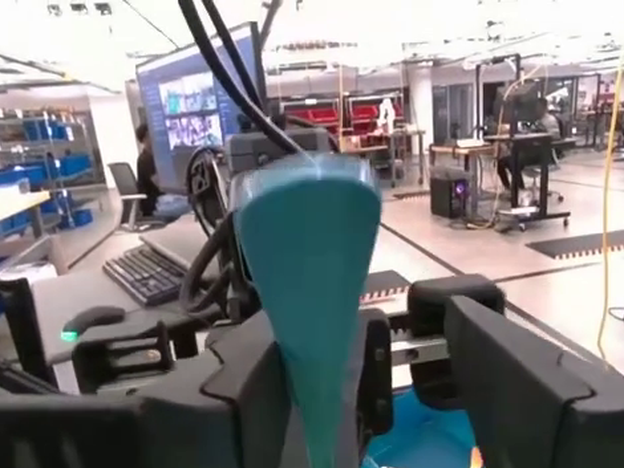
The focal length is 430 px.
I need the offset from my fingertips to the teal spoon handle at <303, 252> along my own left/right, up/down and forward/back axes.

Left: 1.6 centimetres; up: 2.7 centimetres; back: 2.4 centimetres

